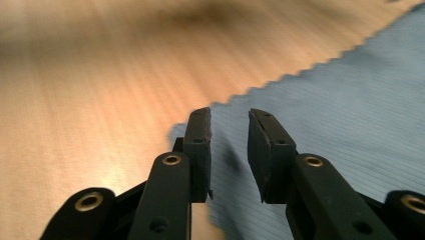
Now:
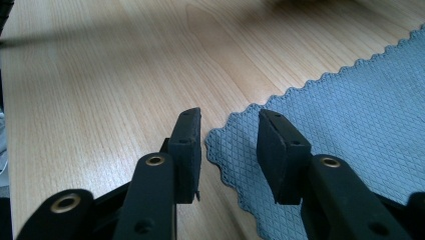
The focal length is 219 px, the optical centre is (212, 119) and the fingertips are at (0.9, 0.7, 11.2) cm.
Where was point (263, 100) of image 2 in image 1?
[223, 99]
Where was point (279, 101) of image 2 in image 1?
[239, 100]
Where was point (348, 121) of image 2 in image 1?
[302, 120]
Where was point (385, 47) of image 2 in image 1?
[340, 52]
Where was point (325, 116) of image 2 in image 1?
[282, 115]
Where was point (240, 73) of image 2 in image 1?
[204, 76]
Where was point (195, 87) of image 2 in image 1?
[162, 89]
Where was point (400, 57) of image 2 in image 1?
[353, 61]
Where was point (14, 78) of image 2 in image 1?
out of view
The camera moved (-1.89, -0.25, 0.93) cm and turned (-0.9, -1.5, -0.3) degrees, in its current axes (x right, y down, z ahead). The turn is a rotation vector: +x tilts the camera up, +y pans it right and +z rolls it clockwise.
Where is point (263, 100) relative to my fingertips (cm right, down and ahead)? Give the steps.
In image 1: (223, 99)
Lens distortion: small
Corrected for the turn = (223, 99) rotated by (0.9, 1.5, 0.3) degrees = (229, 96)
Parallax in x = 229 - 263 = -34 px
Pixels from centre = 229 - 212 = 17 px
Depth = (focal length * move right - pixels from centre * move ahead) / parallax = (219 * (-1.89) - 17 * 0.93) / (-34) = (-413.91 - 15.81) / (-34) = -429.72 / (-34) = 12.6 cm
Right of the camera = (x - centre x) * depth / focal length = (263 - 212) * 12.6 / 219 = 2.9 cm
Down from the camera = (y - centre y) * depth / focal length = (100 - 119) * 12.6 / 219 = -1.1 cm
Offset = (right, down, depth) - fingertips = (2.9, -1.1, 12.6) - (0.9, 0.7, 11.2) = (2.0, -1.8, 1.4) cm
Between the fingers? no
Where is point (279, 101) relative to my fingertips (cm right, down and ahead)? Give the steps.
In image 1: (239, 100)
Lens distortion: small
Corrected for the turn = (239, 100) rotated by (0.9, 1.5, 0.3) degrees = (245, 97)
Parallax in x = 245 - 279 = -34 px
Pixels from centre = 245 - 212 = 33 px
Depth = (focal length * move right - pixels from centre * move ahead) / parallax = (219 * (-1.89) - 33 * 0.93) / (-34) = (-413.91 - 30.69) / (-34) = -444.6 / (-34) = 13.1 cm
Right of the camera = (x - centre x) * depth / focal length = (279 - 212) * 13.1 / 219 = 4.0 cm
Down from the camera = (y - centre y) * depth / focal length = (101 - 119) * 13.1 / 219 = -1.1 cm
Offset = (right, down, depth) - fingertips = (4.0, -1.1, 13.1) - (0.9, 0.7, 11.2) = (3.1, -1.8, 1.9) cm
Between the fingers? no
